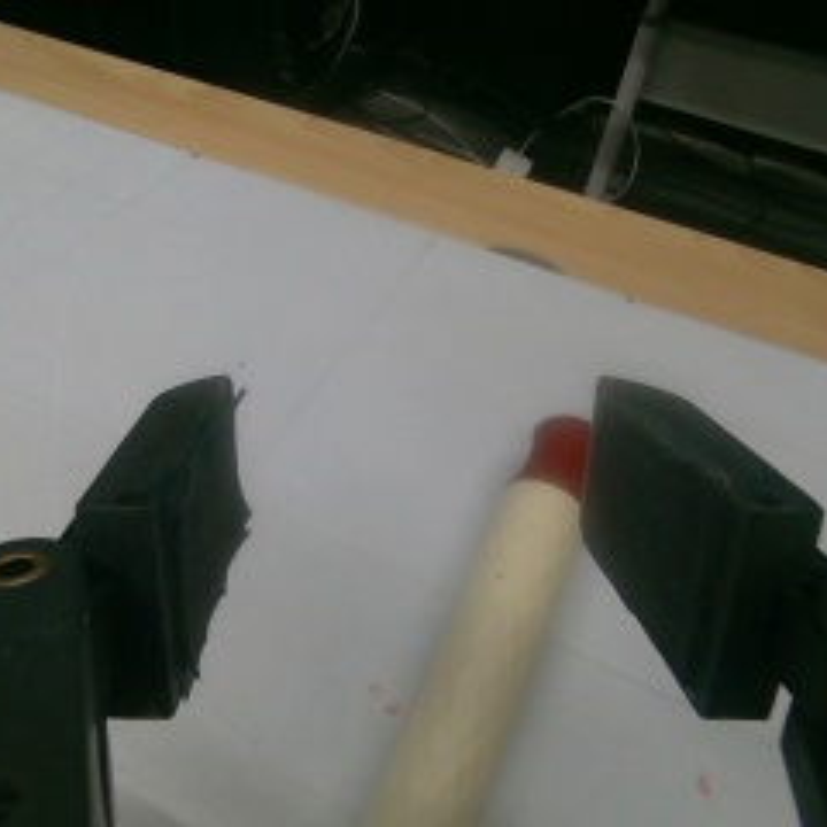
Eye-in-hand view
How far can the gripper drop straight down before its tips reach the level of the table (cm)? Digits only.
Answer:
8.7
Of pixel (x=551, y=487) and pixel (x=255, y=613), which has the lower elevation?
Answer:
pixel (x=255, y=613)
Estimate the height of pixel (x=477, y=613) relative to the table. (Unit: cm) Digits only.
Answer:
1.9
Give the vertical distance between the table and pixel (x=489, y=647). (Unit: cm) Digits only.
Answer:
1.9
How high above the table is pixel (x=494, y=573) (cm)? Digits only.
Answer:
2.0
